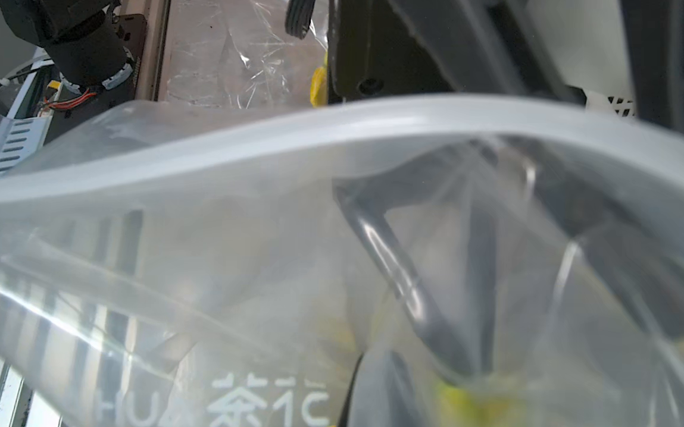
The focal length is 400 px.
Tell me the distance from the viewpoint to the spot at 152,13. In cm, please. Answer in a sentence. The depth of the spot at 152,13 is 51.7 centimeters.
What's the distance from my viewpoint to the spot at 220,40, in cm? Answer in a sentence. The distance from the camera to the spot at 220,40 is 48.6 centimeters.
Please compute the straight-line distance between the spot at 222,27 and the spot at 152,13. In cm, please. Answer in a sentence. The distance of the spot at 222,27 from the spot at 152,13 is about 9.7 centimeters.
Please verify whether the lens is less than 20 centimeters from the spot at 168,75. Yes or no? No.
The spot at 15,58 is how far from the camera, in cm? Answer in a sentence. The spot at 15,58 sits 48.1 centimeters from the camera.
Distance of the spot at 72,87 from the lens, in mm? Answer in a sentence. In camera coordinates, the spot at 72,87 has a depth of 434 millimeters.
